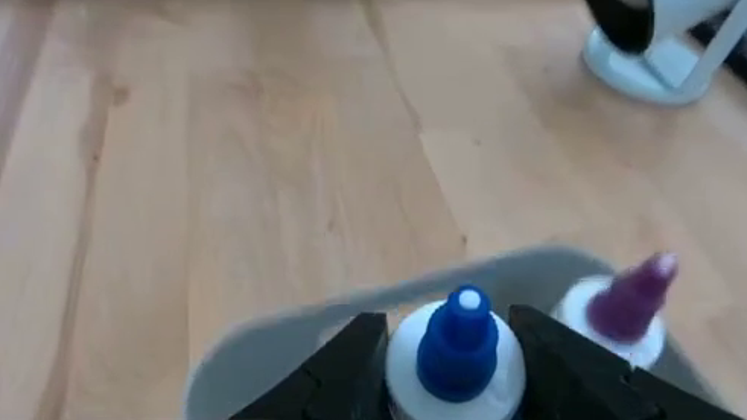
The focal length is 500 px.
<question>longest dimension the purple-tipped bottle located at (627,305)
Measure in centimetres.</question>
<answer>2.6 centimeters</answer>
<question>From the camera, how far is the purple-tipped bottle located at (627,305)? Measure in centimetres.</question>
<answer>11.6 centimeters</answer>
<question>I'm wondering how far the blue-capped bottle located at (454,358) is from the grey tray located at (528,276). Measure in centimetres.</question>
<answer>9.2 centimeters</answer>
